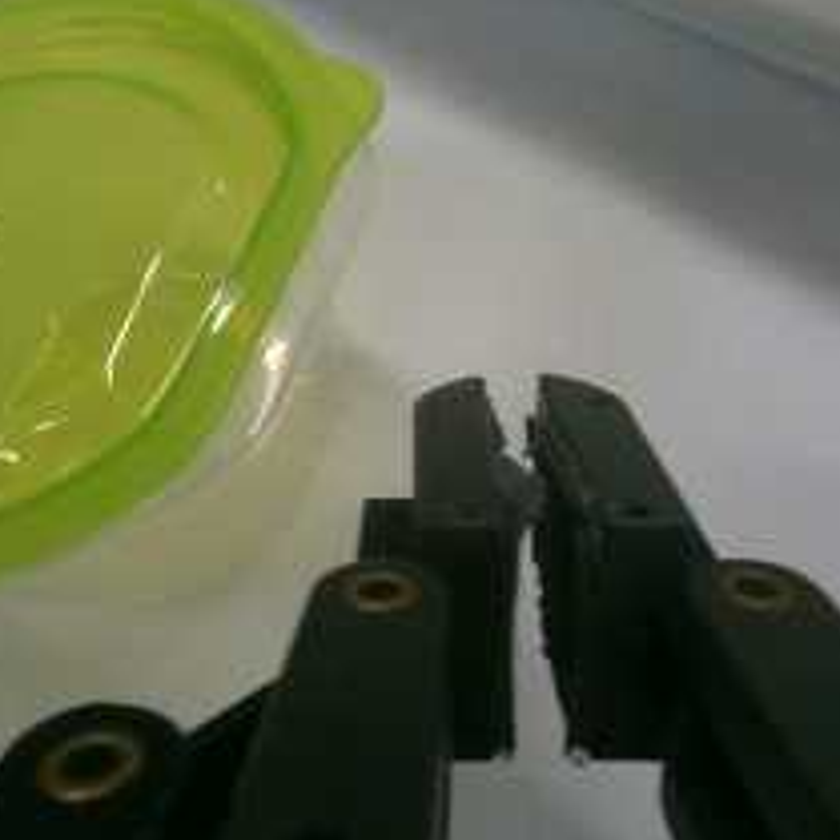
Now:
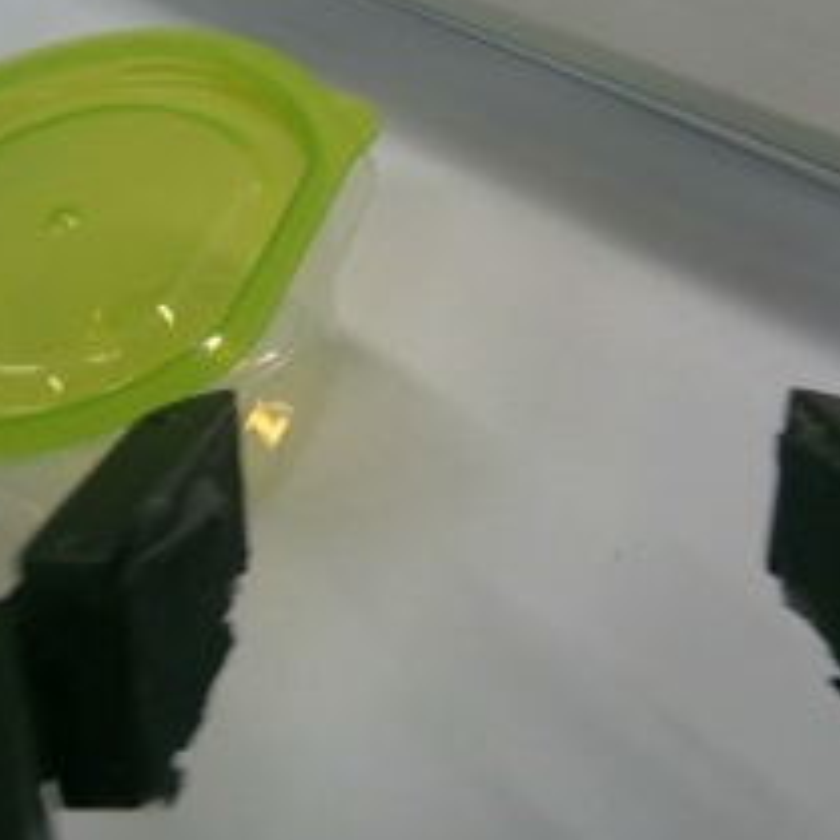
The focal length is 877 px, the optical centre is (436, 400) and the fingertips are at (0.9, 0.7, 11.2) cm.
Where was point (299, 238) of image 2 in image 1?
[280, 254]
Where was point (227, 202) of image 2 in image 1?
[183, 204]
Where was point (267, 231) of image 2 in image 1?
[237, 243]
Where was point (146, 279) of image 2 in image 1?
[88, 312]
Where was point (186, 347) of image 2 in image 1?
[146, 410]
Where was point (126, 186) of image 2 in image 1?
[54, 187]
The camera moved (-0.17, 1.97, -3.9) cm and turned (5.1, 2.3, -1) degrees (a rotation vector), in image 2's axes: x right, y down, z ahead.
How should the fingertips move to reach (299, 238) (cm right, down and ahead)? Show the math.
In image 1: (280, 254)
Lens distortion: small
With the camera's turn undone = (280, 254) rotated by (-5.1, -2.3, 1) degrees = (247, 329)
Parallax in y = 329 - 238 = 91 px
Pixels from centre = 329 - 400 = -71 px
Depth = (focal length * move down - pixels from centre * move ahead) / parallax = (877 * 1.97 - (-71) * (-3.9)) / 91 = (1727.69 - 276.9) / 91 = 1450.79 / 91 = 15.9 cm
Right of the camera = (x - centre x) * depth / focal length = (299 - 436) * 15.9 / 877 = -2.5 cm
Down from the camera = (y - centre y) * depth / focal length = (238 - 400) * 15.9 / 877 = -2.9 cm
Offset = (right, down, depth) - fingertips = (-2.5, -2.9, 15.9) - (0.9, 0.7, 11.2) = (-3.4, -3.6, 4.7) cm
Would the fingertips close on that exact spot? no
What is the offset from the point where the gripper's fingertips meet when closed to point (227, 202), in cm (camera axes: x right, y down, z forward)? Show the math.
In image 1: (183, 204)
Lens distortion: small
With the camera's turn undone = (183, 204) rotated by (-5.1, -2.3, 1) degrees = (152, 278)
Parallax in y = 278 - 202 = 76 px
Pixels from centre = 278 - 400 = -122 px
Depth = (focal length * move down - pixels from centre * move ahead) / parallax = (877 * 1.97 - (-122) * (-3.9)) / 76 = (1727.69 - 475.8) / 76 = 1251.89 / 76 = 16.5 cm
Right of the camera = (x - centre x) * depth / focal length = (227 - 436) * 16.5 / 877 = -3.9 cm
Down from the camera = (y - centre y) * depth / focal length = (202 - 400) * 16.5 / 877 = -3.7 cm
Offset = (right, down, depth) - fingertips = (-3.9, -3.7, 16.5) - (0.9, 0.7, 11.2) = (-4.8, -4.4, 5.3) cm
Would the fingertips close on that exact spot? no
